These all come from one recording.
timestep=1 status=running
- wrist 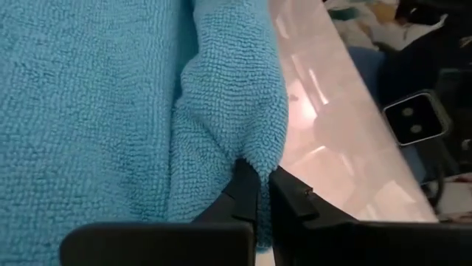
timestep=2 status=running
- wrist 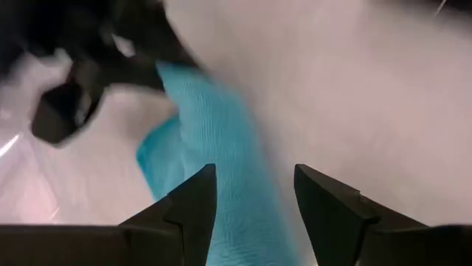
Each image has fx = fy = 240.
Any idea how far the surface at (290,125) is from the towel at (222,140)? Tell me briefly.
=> approx 4.9cm
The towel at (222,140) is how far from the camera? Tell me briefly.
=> 17.1cm or so.
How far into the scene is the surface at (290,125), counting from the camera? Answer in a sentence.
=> That's 17.0cm.
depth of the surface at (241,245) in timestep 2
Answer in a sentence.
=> That's 15.5cm.
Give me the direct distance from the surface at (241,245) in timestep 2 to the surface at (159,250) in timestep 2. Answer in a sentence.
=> That's roughly 12.3cm.
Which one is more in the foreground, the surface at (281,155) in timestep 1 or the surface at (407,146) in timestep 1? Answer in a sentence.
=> The surface at (281,155) in timestep 1 is closer to the camera.
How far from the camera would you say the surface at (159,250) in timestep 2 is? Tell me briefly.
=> Roughly 4.5cm from the viewpoint.
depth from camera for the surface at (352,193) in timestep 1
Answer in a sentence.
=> The depth is 17.3cm.
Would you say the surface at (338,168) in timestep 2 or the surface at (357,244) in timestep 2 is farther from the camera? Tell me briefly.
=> Probably the surface at (338,168) in timestep 2.
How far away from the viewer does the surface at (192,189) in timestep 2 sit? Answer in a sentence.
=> That's 7.7cm.
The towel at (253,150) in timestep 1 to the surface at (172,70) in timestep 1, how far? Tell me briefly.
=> Somewhere around 6.5cm.
